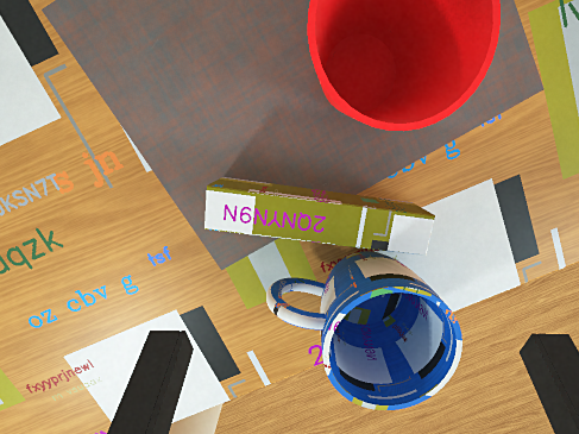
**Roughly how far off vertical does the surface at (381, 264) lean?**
About 4°

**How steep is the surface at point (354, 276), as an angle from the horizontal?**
About 88°

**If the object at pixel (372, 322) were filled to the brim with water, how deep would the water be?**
About 86 mm

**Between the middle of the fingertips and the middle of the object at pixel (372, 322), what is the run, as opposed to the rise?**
About 70 mm

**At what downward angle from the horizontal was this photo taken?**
About 78°

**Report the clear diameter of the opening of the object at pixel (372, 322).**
About 74 mm

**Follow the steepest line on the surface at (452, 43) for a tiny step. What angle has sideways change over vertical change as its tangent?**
About 6°

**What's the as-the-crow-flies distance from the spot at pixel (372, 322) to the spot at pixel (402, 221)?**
About 107 mm

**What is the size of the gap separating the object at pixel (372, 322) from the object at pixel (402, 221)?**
About 8 mm

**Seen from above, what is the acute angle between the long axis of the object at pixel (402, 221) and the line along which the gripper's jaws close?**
About 8°

